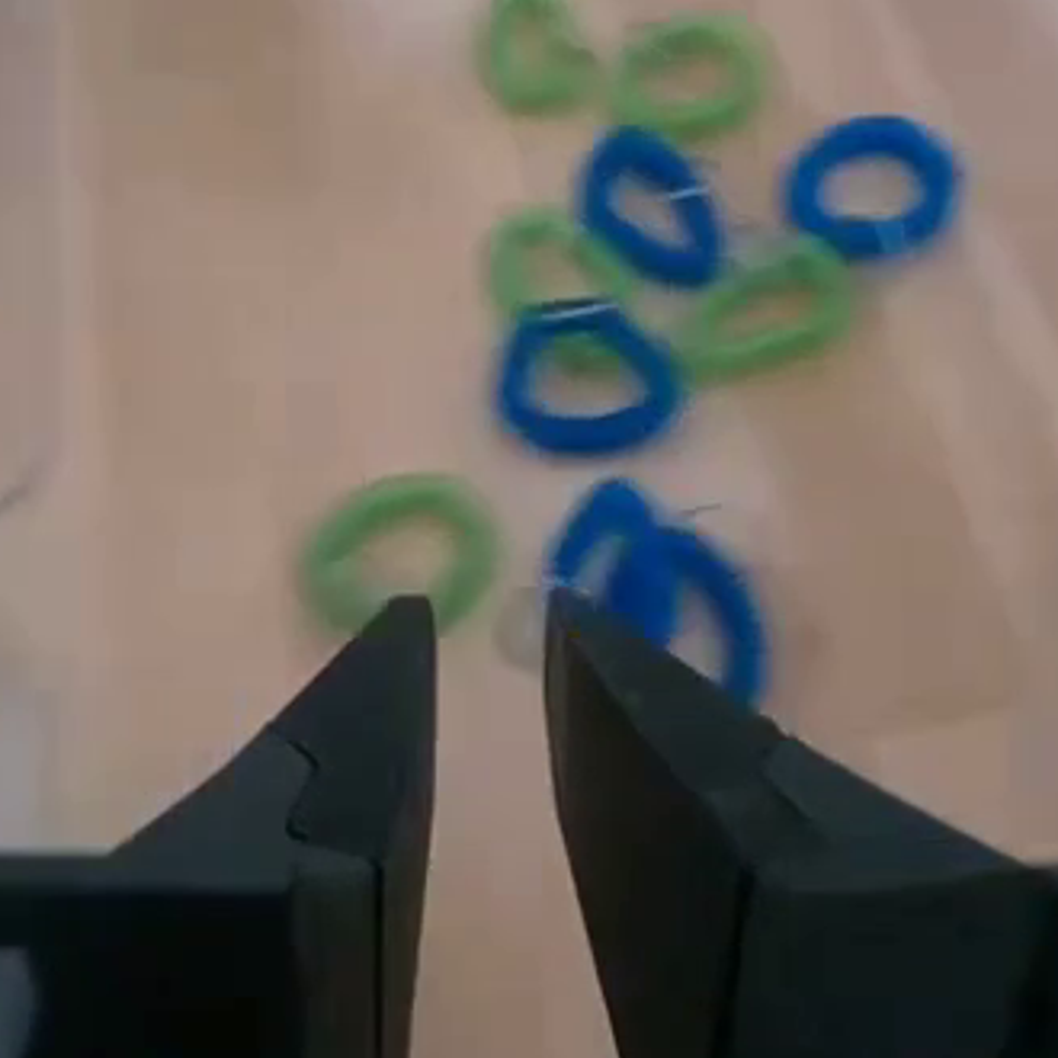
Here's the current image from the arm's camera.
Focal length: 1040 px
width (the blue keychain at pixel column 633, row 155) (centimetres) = 5
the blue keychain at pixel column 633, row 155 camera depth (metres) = 0.33
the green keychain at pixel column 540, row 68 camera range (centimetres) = 35
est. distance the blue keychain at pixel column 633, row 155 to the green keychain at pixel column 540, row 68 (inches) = 2
